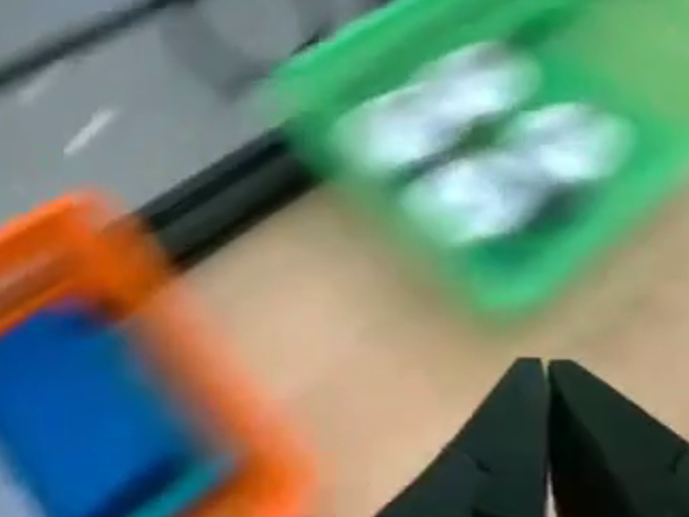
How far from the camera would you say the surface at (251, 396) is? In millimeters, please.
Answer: 229 mm
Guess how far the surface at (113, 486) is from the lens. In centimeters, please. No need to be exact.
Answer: 18 cm
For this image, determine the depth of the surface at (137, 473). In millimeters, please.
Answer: 183 mm
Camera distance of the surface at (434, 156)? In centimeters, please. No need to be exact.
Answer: 23 cm
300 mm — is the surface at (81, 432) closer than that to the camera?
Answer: yes
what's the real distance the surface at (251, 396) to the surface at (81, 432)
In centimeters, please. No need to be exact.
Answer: 5 cm
